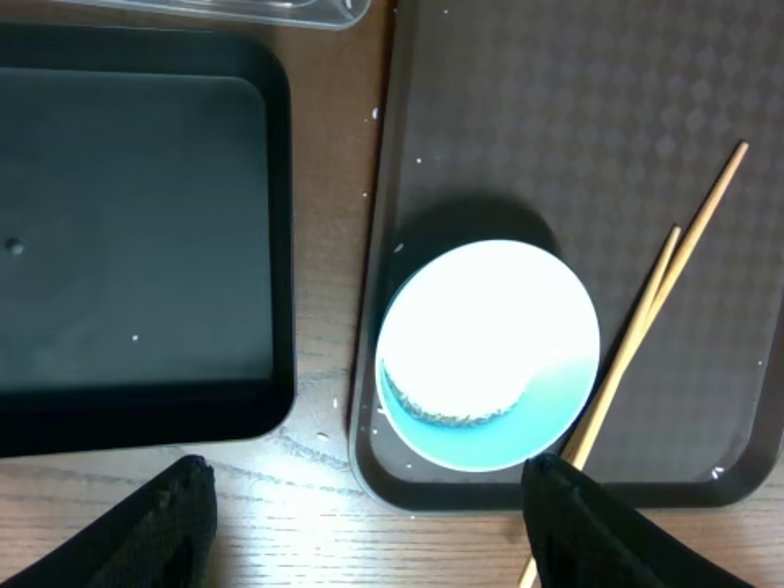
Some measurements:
Say the move that gets the fingers lined up with the black tray @ (574, 106). Answer in centimeters. Roughly is fine. Number only. Positive means right and down.
(12, -4)
What depth would a depth sensor at the camera report for the black tray @ (574, 106)? Answer in centimeters. Roughly is fine. Number only.
30
